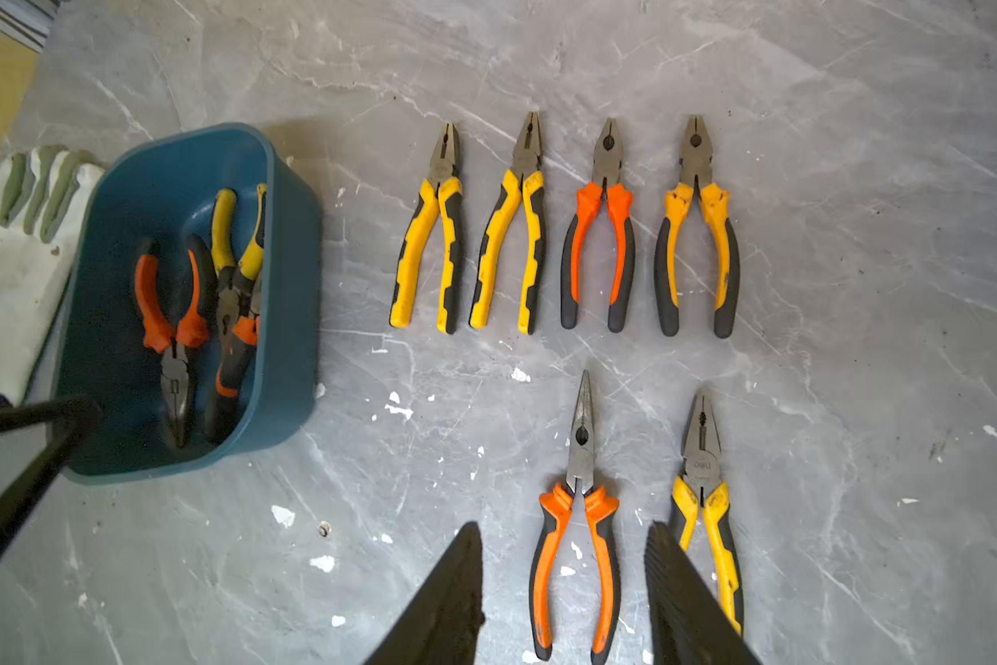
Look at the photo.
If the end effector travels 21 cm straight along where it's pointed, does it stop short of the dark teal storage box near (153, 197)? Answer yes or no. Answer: yes
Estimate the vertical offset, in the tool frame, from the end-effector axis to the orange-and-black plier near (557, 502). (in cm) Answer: 12.3 down
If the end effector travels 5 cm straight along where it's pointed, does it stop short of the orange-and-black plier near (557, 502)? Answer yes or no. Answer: yes
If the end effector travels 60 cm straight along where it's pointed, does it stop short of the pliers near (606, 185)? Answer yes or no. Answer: no
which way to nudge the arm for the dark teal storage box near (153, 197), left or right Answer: left
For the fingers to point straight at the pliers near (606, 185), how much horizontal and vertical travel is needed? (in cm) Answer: 3.9 to the right, 4.2 up
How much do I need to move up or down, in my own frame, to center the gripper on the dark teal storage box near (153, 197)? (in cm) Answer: 3.3 up
